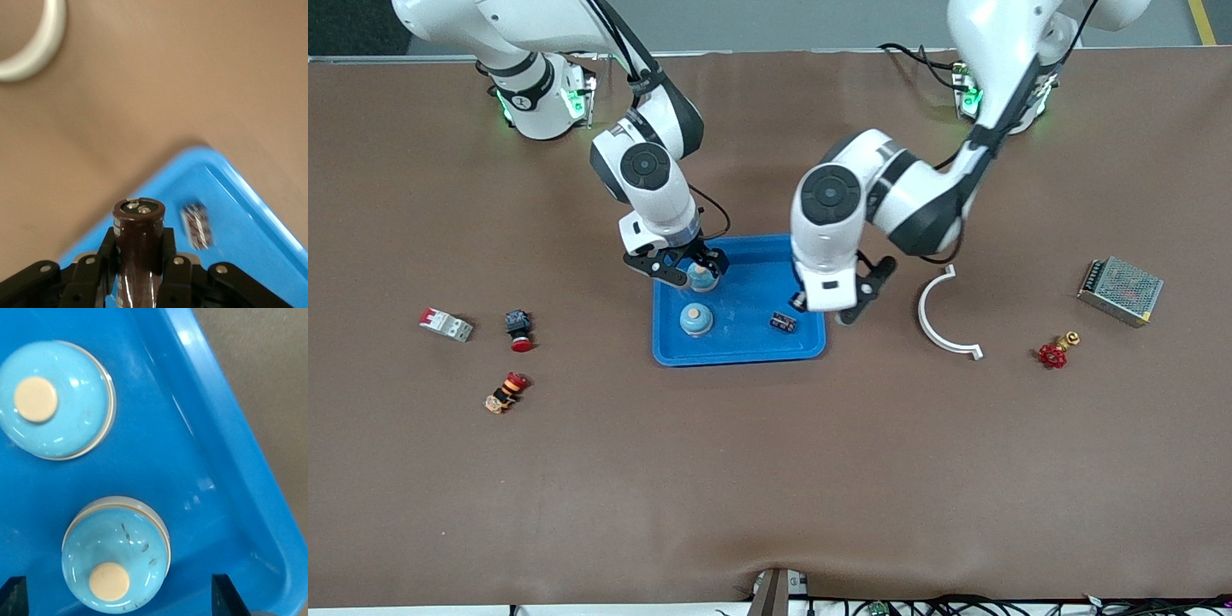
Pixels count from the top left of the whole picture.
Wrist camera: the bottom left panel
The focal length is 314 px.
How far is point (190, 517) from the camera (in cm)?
19.4
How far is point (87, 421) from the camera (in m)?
0.153
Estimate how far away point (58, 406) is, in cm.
14.3
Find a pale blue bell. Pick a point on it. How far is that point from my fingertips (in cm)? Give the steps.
Where the fingertips would meet: at (119, 580), depth ≈ 16.4 cm
Pale blue bell: at (115, 553), depth ≈ 15.7 cm
Ahead = object depth − fingertip depth = 15.7 − 16.4 = -0.7 cm
Right of the fingertips ≈ -0.1 cm
Down from the fingertips ≈ -1.6 cm
Total distance = √(ahead² + right² + down²) = √((-0.7)² + (-0.1)² + (-1.6)²) = 1.7 cm
